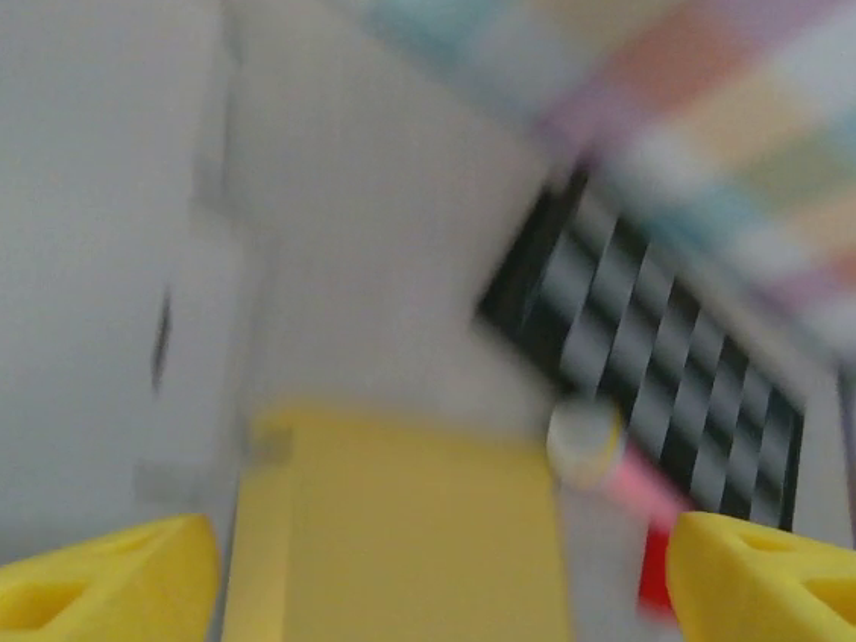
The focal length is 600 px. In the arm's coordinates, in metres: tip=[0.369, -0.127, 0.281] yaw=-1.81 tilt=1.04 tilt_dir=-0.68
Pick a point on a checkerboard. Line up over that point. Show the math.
Checkerboard: at (586, 296)
Going straight down, the gripper lands at: (126, 583)
Offset right in the image ≈ 0.275 m
Offset up in the image ≈ 0.204 m
Image right, in the arm's axes = (cos(yaw), sin(yaw)) = (cos(-1.81), sin(-1.81)) = (-0.237, -0.972)
Image up, in the arm's axes = (-sin(yaw), cos(yaw)) = (0.972, -0.237)
Move = offset right × image right + offset up × image up = 0.275 × (-0.237, -0.972) + 0.204 × (0.972, -0.237) = (0.133, -0.316) m
Target = tip + move = (0.369, -0.127) + (0.133, -0.316) = (0.502, -0.443) m
Length of the move = √(0.133² + (-0.316)²) = 0.343 m
Lined up already (within 0.02 m)? 0.343 ≥ 0.02, so no
